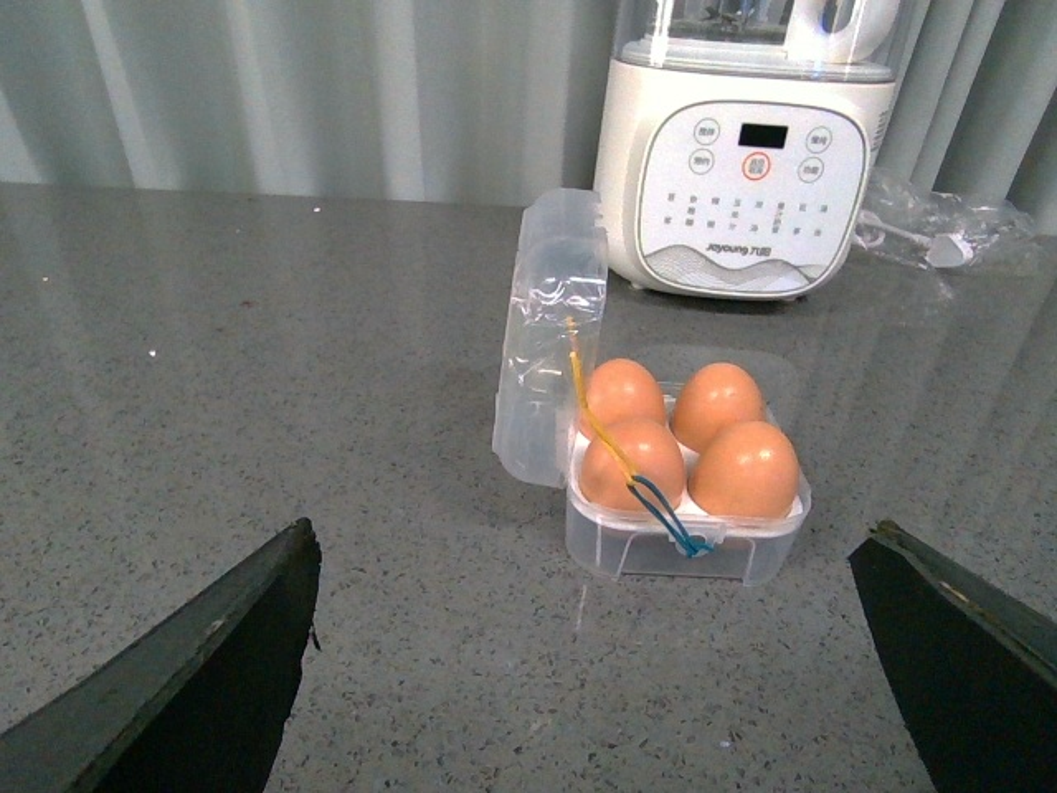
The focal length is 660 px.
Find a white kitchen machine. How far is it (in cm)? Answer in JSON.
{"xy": [747, 116], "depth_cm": 43.2}
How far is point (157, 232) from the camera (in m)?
0.636
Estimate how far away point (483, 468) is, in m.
0.337
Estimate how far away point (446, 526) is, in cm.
30.0
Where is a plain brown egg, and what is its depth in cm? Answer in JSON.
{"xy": [648, 441], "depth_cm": 26.6}
